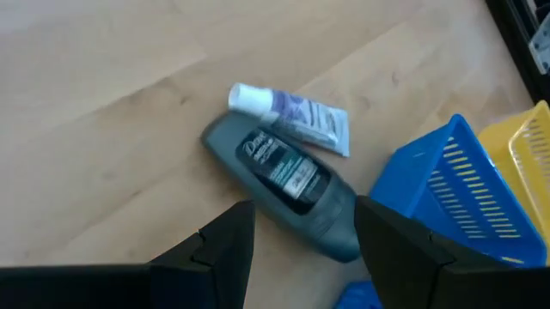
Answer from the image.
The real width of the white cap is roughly 1.6 cm.
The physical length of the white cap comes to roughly 2.5 cm.
